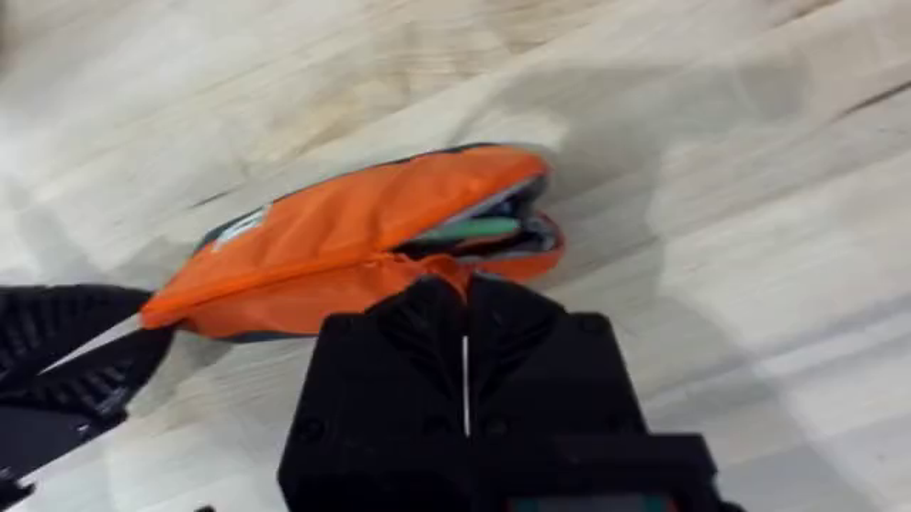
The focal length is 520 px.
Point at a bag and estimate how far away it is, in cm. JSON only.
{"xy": [429, 214], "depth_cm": 23.4}
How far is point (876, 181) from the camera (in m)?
0.291
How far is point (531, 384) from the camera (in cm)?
12.6
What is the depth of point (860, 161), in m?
0.291
